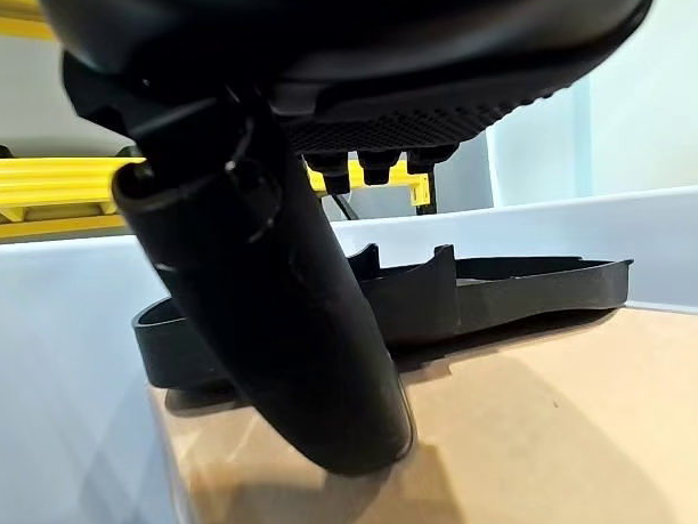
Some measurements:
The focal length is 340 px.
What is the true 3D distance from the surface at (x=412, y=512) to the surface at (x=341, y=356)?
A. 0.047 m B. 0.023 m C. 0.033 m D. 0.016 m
A
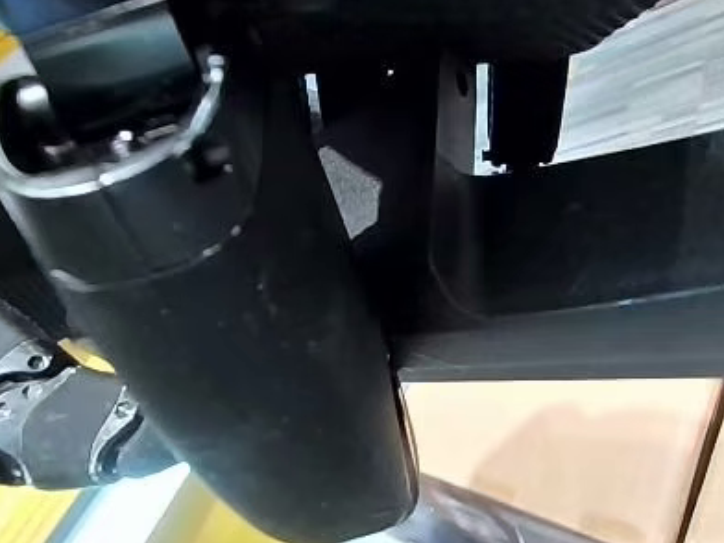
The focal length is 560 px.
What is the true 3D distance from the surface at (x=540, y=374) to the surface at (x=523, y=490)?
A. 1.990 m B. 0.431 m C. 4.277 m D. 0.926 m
B
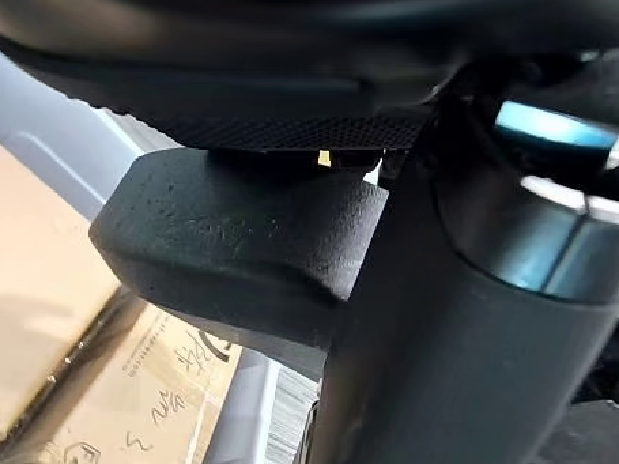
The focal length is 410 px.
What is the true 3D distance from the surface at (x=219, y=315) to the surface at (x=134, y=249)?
0.026 m
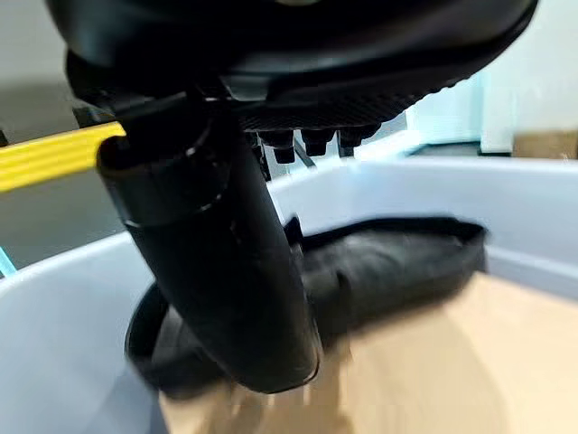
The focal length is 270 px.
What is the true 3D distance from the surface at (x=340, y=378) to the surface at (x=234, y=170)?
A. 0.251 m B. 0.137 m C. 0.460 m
B
